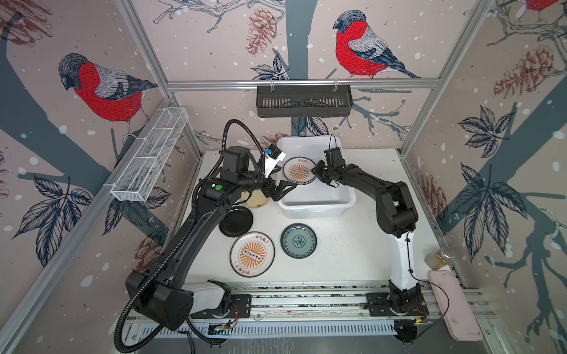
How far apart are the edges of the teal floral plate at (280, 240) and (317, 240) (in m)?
0.15
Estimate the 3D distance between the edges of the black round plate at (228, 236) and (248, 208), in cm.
14.1
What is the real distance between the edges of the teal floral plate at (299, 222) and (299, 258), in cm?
14.7
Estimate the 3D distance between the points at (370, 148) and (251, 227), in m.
0.81
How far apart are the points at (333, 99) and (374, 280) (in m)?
0.76
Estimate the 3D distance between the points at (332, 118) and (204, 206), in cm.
84.0
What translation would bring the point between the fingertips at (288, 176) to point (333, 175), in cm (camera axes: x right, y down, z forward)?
17.0, 0.1, 10.5
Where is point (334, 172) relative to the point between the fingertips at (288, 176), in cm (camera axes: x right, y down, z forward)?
17.2, -1.2, 10.1
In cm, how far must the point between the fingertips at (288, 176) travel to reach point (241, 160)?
20.1
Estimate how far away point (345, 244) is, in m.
0.89
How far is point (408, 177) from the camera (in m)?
1.12
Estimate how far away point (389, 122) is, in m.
1.14
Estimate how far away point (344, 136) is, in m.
1.20
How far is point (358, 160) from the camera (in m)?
1.20
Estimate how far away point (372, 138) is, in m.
1.22
